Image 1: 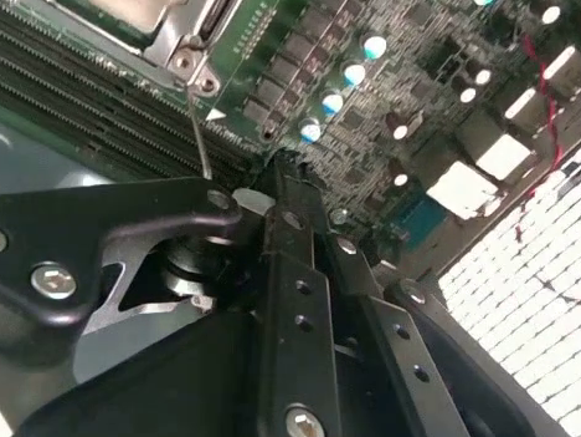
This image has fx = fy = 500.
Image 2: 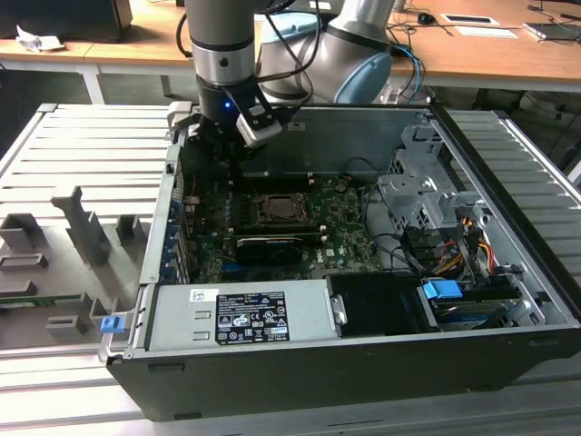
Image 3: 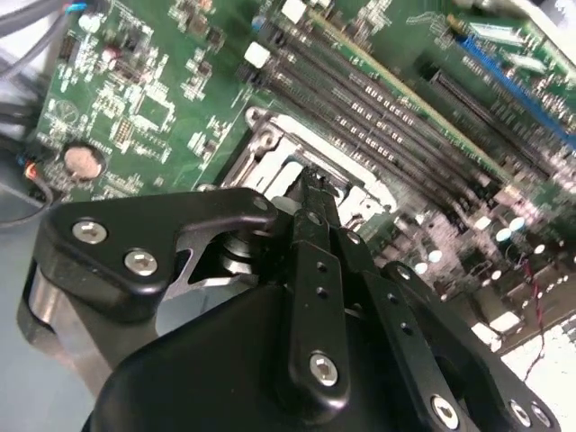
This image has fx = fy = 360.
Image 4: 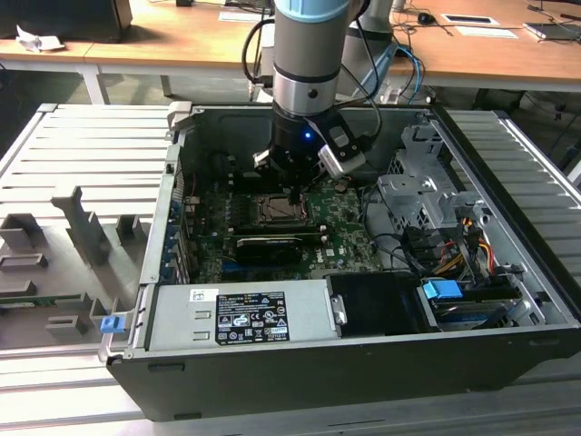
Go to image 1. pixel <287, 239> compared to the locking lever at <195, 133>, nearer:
pixel <287, 239>
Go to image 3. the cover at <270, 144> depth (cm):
18.8
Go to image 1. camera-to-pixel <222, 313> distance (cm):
8.6
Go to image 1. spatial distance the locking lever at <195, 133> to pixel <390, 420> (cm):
15.2
